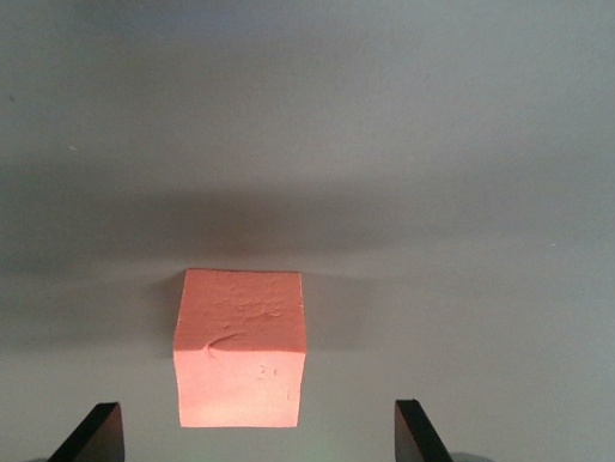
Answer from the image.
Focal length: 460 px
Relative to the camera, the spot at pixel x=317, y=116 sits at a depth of twenty-one centimetres.
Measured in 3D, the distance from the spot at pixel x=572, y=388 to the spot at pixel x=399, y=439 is twenty-six centimetres.
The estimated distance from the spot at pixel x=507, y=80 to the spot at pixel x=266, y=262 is fifteen centimetres.
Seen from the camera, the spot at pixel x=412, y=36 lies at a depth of twenty centimetres.
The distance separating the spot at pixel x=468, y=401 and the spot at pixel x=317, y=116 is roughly twenty-five centimetres.
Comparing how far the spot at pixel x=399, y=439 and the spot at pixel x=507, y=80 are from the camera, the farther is the spot at pixel x=507, y=80.
